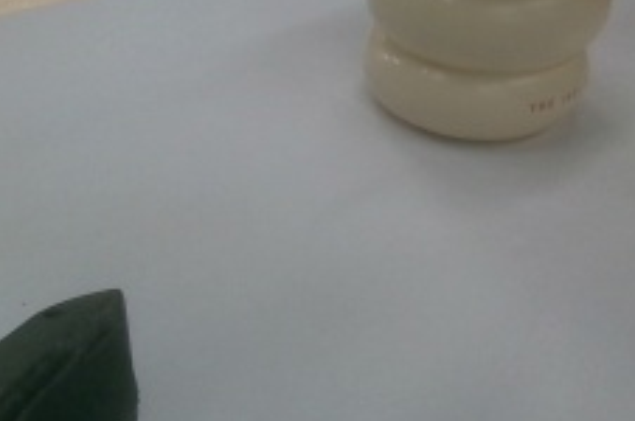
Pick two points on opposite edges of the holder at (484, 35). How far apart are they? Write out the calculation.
Actual size: about 9.2 cm
Opposite edges: (369, 40), (591, 40)
Apparent size = 591 - 369 = 222 px
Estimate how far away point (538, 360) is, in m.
0.187
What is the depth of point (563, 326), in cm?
19.6
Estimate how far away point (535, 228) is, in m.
0.230
